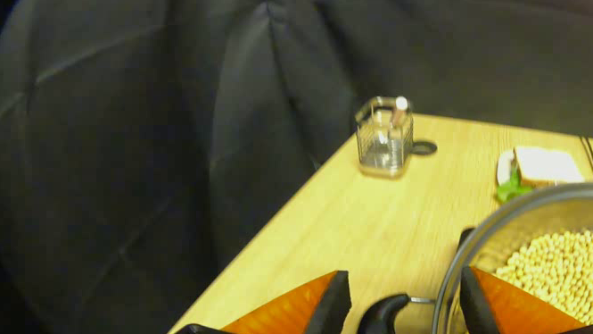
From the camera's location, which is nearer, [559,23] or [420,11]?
[559,23]

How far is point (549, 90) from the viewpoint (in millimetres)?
383

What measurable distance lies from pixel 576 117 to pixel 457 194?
36.6 centimetres

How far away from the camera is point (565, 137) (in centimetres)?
39.8

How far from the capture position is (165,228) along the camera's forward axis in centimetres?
62.9

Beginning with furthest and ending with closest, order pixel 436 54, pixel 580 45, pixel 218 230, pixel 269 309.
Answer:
pixel 218 230 → pixel 436 54 → pixel 580 45 → pixel 269 309

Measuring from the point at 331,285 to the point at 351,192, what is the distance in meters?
0.340

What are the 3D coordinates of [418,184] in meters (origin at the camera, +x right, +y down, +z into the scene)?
(0.196, 0.034, 0.432)

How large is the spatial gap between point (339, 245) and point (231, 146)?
429 millimetres

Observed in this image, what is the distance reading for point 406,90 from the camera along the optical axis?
0.608 meters

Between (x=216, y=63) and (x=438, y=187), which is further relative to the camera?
(x=216, y=63)

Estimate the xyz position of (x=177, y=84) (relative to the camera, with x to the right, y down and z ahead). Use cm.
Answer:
(-26.4, -18.0, 54.0)

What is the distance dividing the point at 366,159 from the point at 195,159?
396 mm

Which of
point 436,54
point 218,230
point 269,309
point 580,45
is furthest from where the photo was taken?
point 218,230

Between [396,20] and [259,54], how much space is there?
346mm

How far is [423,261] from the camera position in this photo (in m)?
0.313

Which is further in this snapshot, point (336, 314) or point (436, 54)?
point (436, 54)

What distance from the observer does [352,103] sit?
731mm

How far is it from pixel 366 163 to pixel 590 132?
0.515 meters

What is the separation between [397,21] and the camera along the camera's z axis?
0.506m

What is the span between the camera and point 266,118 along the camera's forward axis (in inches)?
29.51

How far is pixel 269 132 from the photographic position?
773 millimetres

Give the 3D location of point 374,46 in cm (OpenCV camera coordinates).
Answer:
(16.1, -31.2, 58.2)
